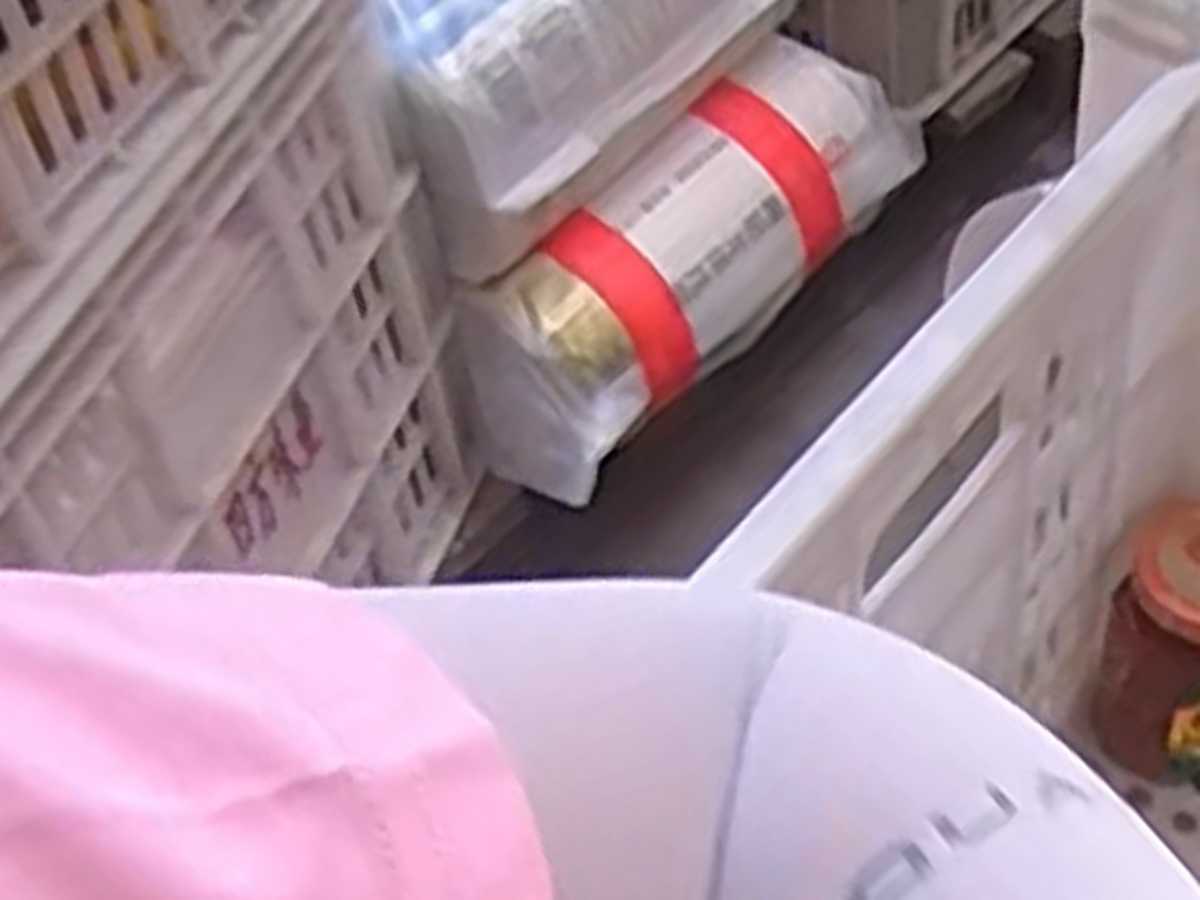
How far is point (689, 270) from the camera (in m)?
0.802
